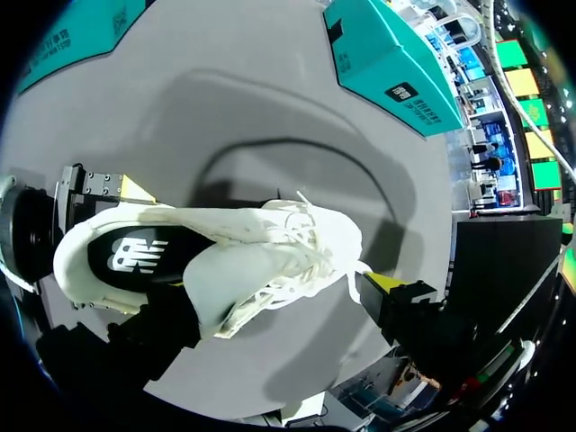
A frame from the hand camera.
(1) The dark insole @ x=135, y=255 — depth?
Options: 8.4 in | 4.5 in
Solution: 4.5 in
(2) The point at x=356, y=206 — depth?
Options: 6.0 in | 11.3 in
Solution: 11.3 in
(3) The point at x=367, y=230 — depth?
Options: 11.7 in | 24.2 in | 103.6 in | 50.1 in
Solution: 11.7 in
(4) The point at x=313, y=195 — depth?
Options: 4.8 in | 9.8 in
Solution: 9.8 in
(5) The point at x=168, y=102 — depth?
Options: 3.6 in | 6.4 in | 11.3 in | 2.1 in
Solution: 6.4 in
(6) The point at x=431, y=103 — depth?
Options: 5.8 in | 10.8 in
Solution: 10.8 in
